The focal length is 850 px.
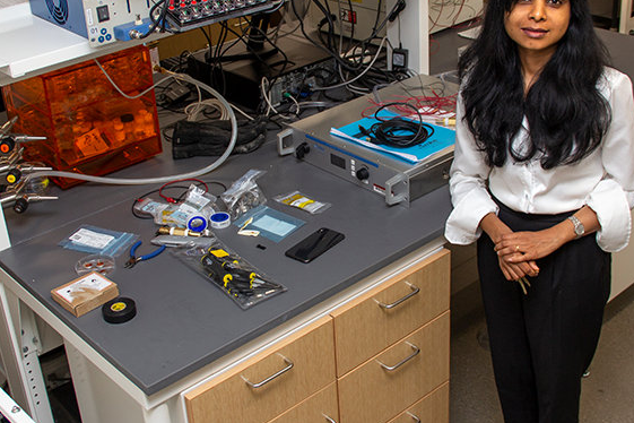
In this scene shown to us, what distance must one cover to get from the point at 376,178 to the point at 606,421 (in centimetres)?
100

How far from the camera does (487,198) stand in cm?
174

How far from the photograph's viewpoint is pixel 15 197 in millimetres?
1872

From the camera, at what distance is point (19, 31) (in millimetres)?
1688

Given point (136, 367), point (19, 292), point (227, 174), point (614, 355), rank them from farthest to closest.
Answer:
1. point (614, 355)
2. point (227, 174)
3. point (19, 292)
4. point (136, 367)

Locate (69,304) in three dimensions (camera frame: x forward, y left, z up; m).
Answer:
(1.58, 0.45, -0.17)

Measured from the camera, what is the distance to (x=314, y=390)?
1.66 m

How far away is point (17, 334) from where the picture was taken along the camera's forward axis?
188cm

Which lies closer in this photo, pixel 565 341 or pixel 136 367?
pixel 136 367

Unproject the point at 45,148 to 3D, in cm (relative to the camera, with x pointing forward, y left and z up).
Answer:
(204, 64, 15)

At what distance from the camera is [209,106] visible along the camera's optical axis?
238 centimetres

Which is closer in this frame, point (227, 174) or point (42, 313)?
point (42, 313)

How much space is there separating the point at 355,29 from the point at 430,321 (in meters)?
1.11

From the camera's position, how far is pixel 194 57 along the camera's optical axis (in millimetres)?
2587

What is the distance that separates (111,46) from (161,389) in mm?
664

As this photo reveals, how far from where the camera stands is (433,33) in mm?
2806

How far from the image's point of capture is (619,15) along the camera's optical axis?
15.2 feet

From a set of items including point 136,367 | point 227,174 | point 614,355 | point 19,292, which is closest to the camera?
point 136,367

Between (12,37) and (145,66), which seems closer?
(12,37)

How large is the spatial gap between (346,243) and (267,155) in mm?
483

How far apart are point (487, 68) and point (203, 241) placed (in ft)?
2.21

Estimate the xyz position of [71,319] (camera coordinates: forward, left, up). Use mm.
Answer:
(1563, 440, -194)

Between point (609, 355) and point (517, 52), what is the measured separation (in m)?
1.26
